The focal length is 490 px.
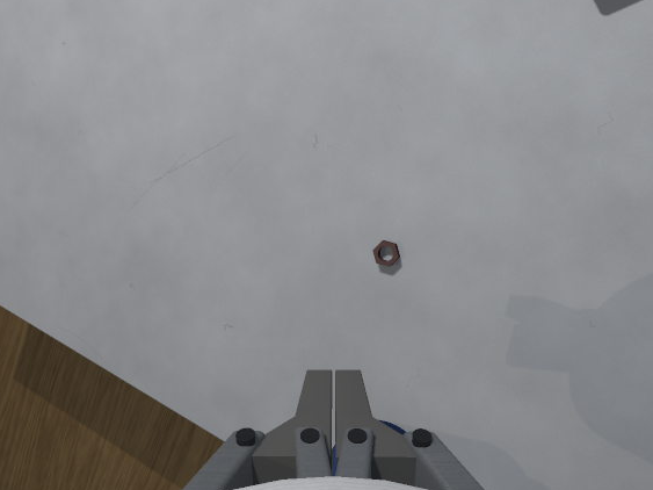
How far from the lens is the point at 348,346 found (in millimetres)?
284

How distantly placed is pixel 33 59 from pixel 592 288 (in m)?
0.384

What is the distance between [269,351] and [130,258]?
4.49 inches

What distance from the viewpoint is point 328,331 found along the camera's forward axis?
287 mm

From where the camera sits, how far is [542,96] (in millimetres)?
246

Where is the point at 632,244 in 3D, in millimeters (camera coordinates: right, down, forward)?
(149, 0, 238)

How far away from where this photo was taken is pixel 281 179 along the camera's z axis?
0.955 ft

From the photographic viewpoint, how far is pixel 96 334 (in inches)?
13.29

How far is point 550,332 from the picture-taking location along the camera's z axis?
252 millimetres

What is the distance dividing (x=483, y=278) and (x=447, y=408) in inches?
2.92

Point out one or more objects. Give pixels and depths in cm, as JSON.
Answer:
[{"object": "nut", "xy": [381, 259], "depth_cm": 27.0}]

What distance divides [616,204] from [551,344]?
0.076m

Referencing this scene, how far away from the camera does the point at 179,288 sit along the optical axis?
1.037ft

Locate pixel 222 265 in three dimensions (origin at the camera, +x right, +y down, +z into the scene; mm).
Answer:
(-65, 13, 306)

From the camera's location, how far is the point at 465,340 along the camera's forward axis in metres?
0.264
